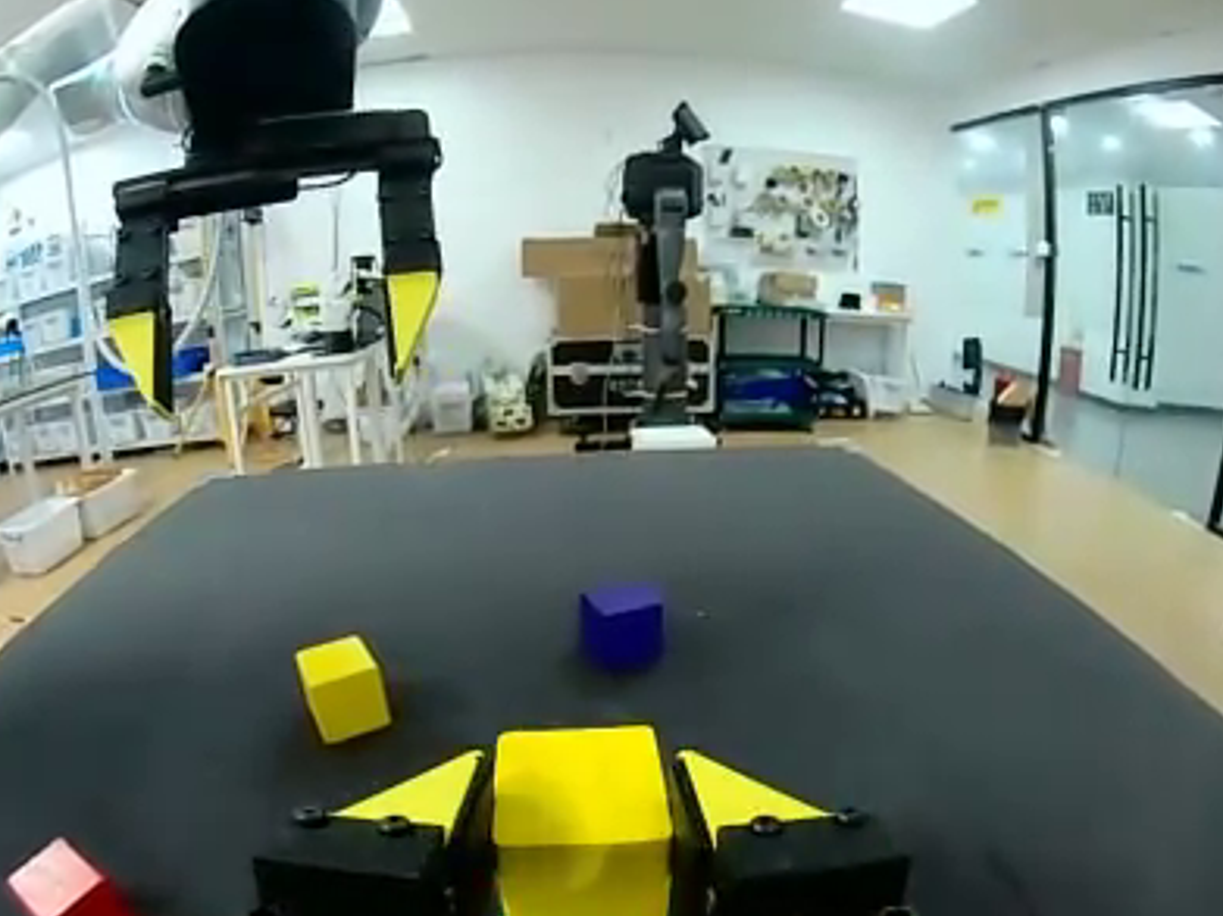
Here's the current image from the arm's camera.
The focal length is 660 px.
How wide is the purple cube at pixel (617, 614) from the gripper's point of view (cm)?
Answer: 3.6cm
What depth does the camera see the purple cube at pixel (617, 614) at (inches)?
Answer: 11.6in
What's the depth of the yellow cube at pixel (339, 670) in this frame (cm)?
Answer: 24.9cm
